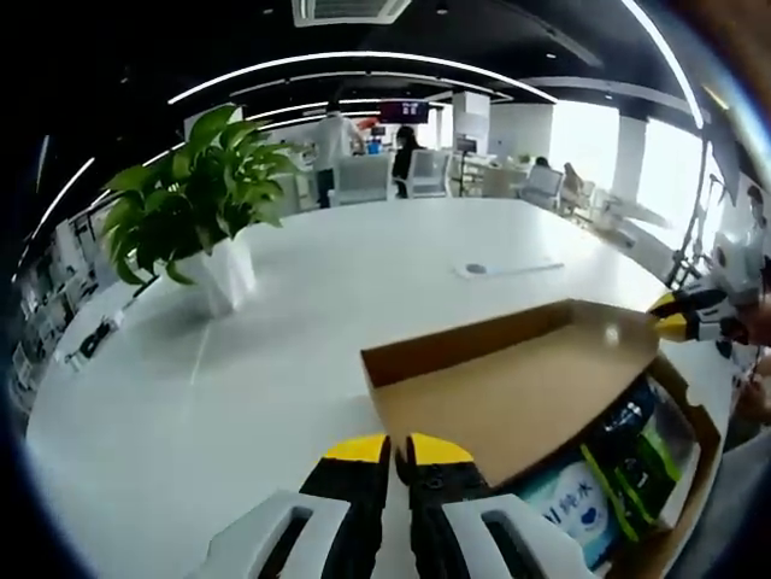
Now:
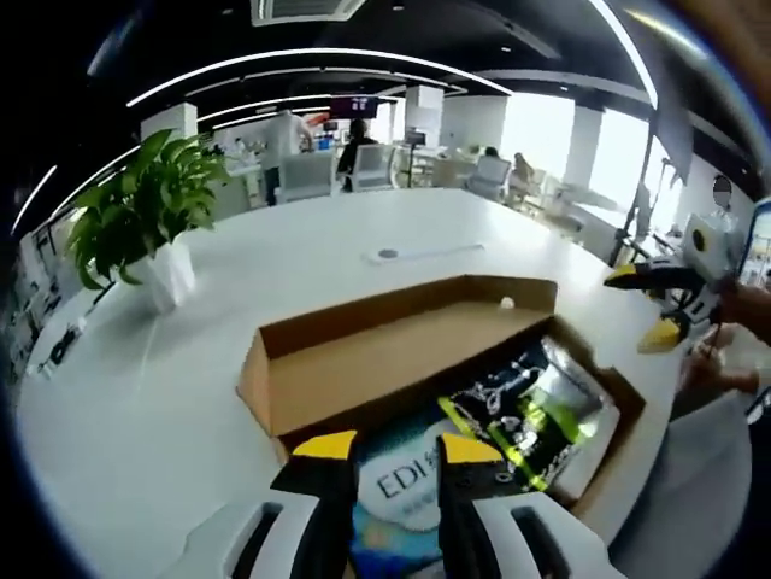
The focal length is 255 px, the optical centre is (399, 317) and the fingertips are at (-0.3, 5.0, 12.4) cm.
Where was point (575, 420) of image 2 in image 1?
[673, 457]
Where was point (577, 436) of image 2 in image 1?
[674, 472]
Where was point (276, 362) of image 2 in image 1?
[382, 391]
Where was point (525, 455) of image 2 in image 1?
[640, 493]
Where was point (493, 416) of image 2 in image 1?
[618, 457]
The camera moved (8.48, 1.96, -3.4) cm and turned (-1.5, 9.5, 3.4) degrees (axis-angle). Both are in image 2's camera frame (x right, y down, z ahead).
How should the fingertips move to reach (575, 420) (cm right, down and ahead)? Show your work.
In image 1: (673, 457)
Lens distortion: too large to triangulate
Depth by eye ≈ 17.5 cm
Right of the camera ≈ 15.8 cm
Down from the camera ≈ 9.2 cm
Offset = (right, down, depth) - fingertips = (15.8, 9.2, 17.5) - (-0.3, 5.0, 12.4) = (16.1, 4.2, 5.1) cm
Between the fingers? no
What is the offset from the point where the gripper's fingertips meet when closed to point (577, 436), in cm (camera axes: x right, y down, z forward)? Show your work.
In image 1: (674, 472)
Lens distortion: too large to triangulate
Depth by eye ≈ 16.3 cm
Right of the camera ≈ 15.4 cm
Down from the camera ≈ 10.3 cm
Offset = (right, down, depth) - fingertips = (15.4, 10.3, 16.3) - (-0.3, 5.0, 12.4) = (15.7, 5.3, 3.9) cm
Between the fingers? no
